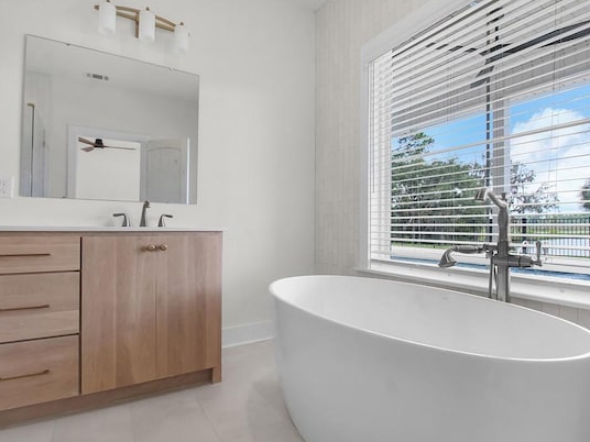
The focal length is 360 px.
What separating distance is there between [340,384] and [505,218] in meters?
1.06

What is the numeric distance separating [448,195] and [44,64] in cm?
246

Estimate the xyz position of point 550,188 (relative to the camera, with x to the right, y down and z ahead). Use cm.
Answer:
(115, -15, 156)

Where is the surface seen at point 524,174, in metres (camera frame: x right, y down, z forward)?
(1.10, -0.22, 1.67)

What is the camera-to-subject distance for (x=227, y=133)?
268 cm

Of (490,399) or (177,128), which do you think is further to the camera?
(177,128)

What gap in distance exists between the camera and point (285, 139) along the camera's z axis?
294cm

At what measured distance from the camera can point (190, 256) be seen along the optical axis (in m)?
1.94

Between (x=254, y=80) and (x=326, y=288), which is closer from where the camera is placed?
(x=326, y=288)

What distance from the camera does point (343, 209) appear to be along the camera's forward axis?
8.92 feet

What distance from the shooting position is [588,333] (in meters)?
1.09

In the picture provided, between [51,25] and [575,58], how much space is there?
9.01ft

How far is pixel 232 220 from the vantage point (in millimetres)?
2689

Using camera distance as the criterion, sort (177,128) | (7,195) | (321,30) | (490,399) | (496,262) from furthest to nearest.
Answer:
1. (321,30)
2. (177,128)
3. (7,195)
4. (496,262)
5. (490,399)

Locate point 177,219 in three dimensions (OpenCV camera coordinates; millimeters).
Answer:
(-798, -10, 2477)

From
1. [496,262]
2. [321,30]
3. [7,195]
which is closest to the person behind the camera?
[496,262]

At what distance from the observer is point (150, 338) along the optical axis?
1.82m

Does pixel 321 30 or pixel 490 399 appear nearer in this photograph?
pixel 490 399

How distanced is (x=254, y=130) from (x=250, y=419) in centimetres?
199

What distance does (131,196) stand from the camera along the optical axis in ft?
7.65

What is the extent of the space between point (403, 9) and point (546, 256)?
66.5 inches

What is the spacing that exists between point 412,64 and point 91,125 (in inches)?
79.7

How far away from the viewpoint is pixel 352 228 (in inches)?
103
